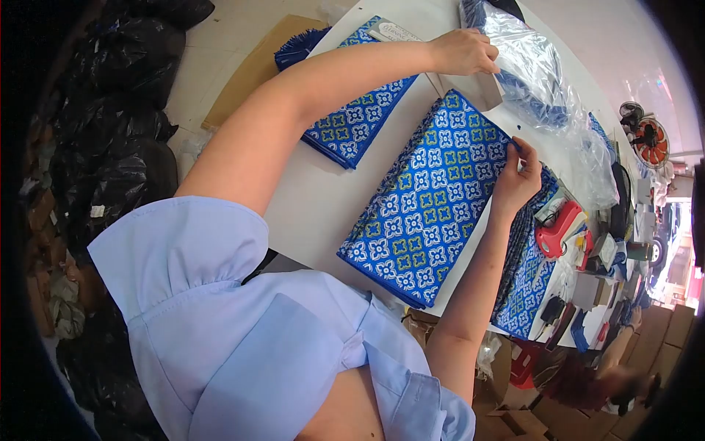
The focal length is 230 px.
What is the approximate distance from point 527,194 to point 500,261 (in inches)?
4.08

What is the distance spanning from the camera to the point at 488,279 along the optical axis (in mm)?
278

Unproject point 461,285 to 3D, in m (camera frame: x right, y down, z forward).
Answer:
(0.153, 0.109, 0.314)

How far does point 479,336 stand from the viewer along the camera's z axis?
275 mm

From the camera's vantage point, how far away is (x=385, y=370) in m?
0.165

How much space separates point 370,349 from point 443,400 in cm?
10.9

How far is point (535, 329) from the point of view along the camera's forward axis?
0.430 meters

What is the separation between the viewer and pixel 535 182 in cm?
24.2

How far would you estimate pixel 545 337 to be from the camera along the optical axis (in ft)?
1.395

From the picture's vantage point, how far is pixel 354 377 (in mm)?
170

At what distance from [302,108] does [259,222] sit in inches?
4.21

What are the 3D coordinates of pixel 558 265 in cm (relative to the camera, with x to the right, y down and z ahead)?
(53.0, 13.8, 42.8)

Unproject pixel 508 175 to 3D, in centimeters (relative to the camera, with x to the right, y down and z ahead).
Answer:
(20.2, -5.4, 26.2)

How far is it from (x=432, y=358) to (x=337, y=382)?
0.617 ft

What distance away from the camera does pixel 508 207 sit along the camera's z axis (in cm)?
26.1

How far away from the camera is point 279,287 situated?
0.163 metres

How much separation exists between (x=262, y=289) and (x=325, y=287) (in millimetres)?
91
